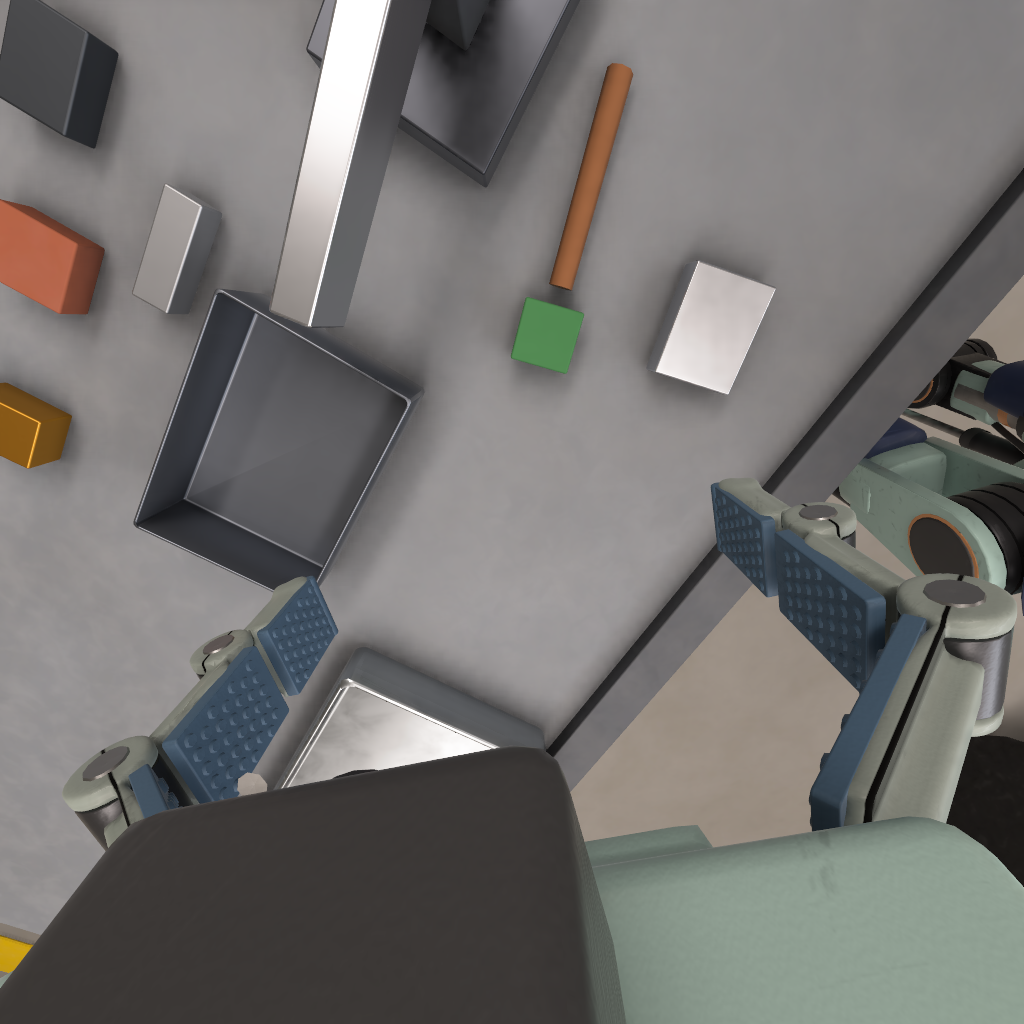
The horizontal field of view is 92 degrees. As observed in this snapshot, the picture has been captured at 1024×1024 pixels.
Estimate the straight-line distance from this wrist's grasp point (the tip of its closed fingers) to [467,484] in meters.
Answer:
0.32

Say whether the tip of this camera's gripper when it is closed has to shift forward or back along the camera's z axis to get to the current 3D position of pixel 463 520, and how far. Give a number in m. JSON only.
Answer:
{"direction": "forward", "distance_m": 0.328}

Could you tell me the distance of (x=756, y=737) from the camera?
67.38 inches

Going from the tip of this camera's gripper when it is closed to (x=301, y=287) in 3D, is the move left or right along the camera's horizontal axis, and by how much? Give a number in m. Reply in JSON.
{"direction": "left", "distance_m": 0.113}

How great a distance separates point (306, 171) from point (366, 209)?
46mm

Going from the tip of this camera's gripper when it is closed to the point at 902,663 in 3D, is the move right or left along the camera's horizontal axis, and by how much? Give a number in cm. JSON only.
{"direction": "right", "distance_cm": 6.1}

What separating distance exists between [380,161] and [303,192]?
0.06 metres

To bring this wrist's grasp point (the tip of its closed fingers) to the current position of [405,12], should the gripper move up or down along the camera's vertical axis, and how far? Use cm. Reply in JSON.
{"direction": "up", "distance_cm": 26.0}

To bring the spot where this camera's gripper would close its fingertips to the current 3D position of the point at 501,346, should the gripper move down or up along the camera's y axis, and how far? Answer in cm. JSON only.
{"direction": "up", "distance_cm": 16.5}

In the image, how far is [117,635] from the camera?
547 millimetres

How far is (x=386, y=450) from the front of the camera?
0.40 metres

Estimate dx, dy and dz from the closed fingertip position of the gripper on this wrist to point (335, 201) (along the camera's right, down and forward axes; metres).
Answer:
(-0.089, -0.174, 0.077)

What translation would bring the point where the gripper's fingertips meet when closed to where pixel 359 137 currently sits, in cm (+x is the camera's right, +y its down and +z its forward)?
(-7.5, -20.1, 7.0)

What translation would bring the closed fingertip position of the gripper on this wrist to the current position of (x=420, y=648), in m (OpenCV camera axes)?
(-0.103, 0.136, 0.384)

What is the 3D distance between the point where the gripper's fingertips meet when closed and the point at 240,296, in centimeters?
33.6

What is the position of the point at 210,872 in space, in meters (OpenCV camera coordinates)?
(-0.017, 0.021, 0.028)

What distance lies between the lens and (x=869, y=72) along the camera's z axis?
371 mm

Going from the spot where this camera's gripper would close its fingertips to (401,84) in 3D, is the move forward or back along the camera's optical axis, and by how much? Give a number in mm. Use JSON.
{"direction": "forward", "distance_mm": 96}

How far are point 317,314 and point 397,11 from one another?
143mm

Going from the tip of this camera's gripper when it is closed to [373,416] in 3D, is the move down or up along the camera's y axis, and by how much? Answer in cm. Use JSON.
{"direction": "up", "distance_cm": 10.6}
